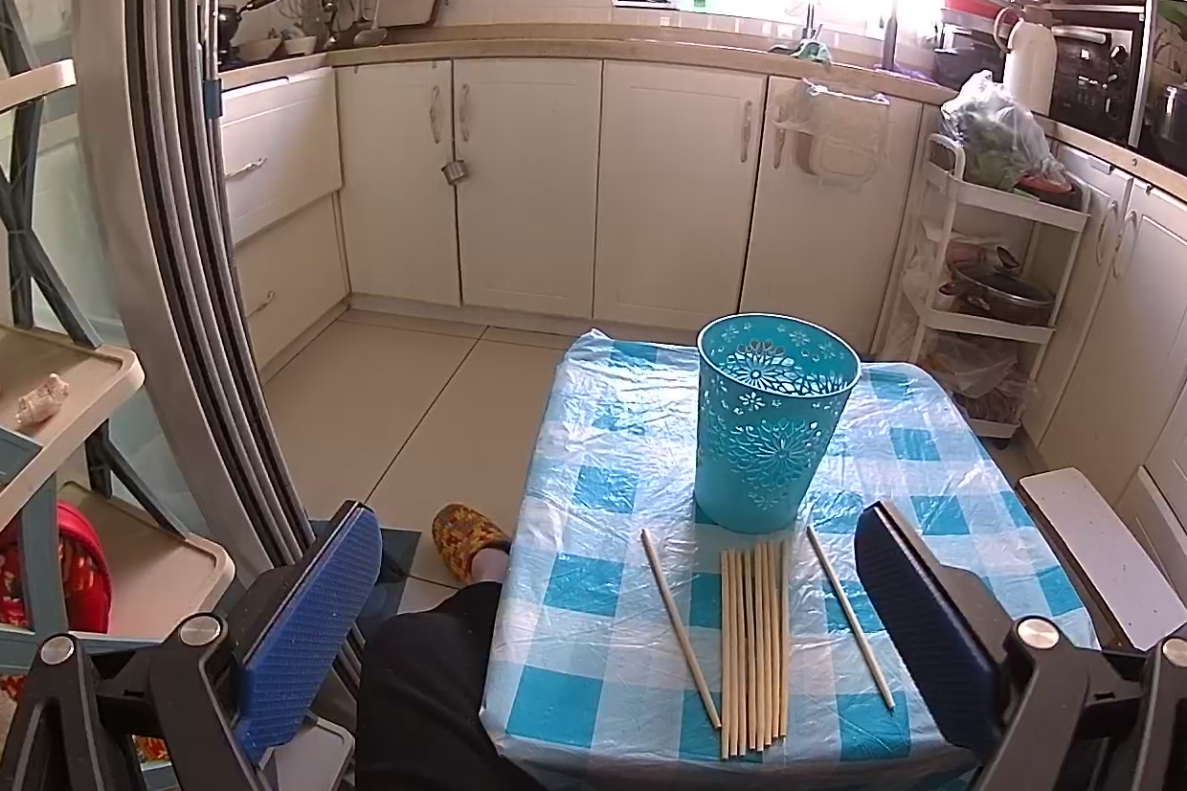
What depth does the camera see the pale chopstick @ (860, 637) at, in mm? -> 384 millimetres
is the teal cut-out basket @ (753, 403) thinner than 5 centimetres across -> Nope
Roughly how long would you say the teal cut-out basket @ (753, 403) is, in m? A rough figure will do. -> 0.19 metres
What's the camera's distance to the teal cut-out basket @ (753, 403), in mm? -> 417 millimetres
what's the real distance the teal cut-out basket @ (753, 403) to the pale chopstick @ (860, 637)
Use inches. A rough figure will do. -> 8 inches
